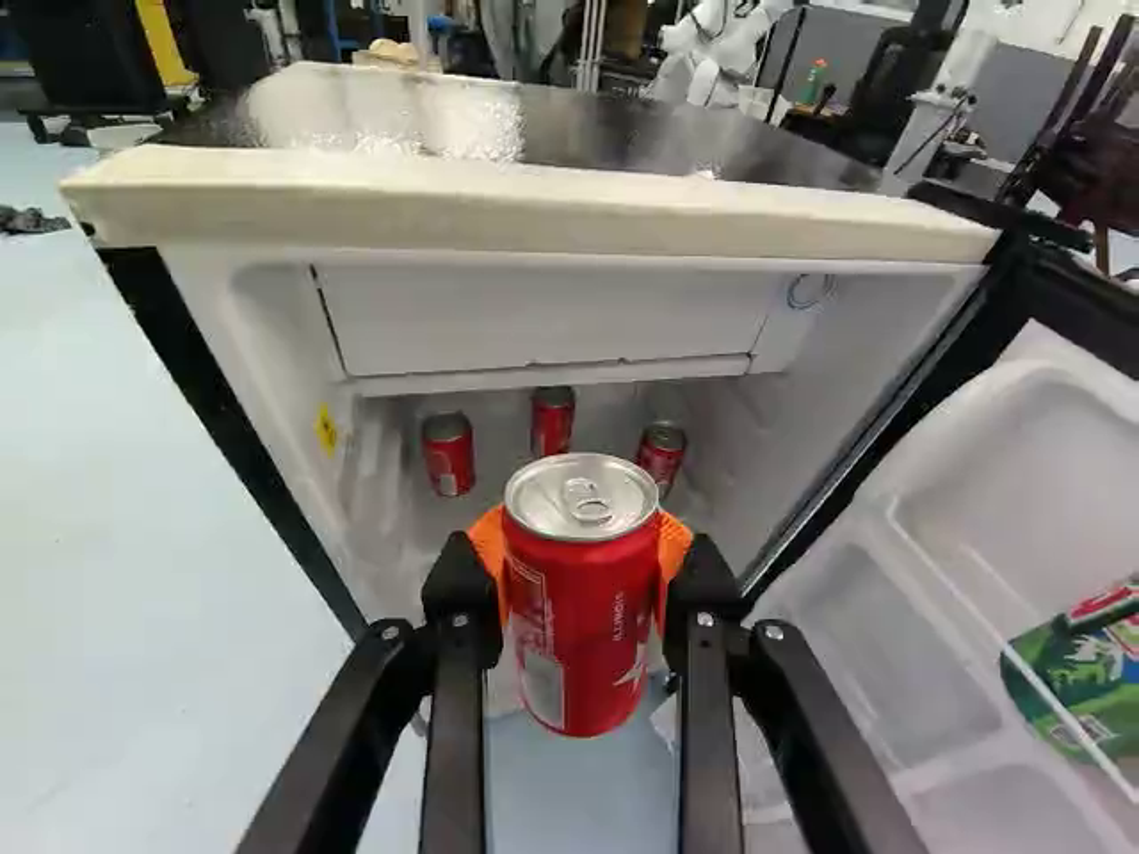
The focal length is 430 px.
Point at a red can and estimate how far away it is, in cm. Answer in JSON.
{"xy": [662, 440], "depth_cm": 51.8}
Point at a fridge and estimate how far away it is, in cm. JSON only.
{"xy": [896, 381], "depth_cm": 31.7}
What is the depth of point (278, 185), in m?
0.145
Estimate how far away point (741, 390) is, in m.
0.484
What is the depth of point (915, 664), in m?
0.281
